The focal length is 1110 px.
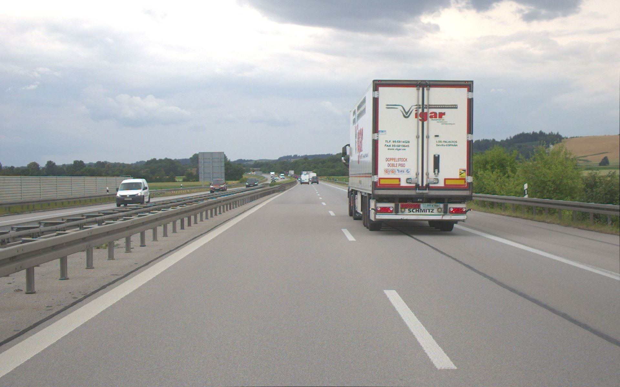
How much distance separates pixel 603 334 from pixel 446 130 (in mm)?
16994

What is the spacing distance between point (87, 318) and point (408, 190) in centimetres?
1653

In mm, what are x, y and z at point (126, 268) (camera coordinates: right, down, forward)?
(-2937, 1279, 17933)

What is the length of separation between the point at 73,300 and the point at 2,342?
334 cm

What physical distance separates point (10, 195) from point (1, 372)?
196 ft

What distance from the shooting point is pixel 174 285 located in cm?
1530

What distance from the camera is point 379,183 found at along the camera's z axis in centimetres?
2978

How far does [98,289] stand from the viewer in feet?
47.8

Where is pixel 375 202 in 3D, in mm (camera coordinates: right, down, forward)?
(2040, 380, 33659)

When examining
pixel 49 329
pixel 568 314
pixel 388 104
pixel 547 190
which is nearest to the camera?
pixel 49 329

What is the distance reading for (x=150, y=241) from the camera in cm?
2530

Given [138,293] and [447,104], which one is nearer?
[138,293]

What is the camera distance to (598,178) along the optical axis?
4083cm

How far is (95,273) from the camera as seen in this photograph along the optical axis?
17.0 m

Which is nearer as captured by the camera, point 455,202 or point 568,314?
point 568,314

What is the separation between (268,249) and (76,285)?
25.8 feet

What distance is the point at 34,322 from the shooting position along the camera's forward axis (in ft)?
37.4

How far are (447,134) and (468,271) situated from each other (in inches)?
404

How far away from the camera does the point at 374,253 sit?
21528 millimetres

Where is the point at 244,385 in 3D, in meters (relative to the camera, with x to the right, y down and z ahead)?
(-0.46, 1.41, 8.01)

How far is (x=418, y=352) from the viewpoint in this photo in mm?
9517

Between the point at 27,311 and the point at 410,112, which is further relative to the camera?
the point at 410,112

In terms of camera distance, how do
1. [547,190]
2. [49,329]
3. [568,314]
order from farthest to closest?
[547,190]
[568,314]
[49,329]
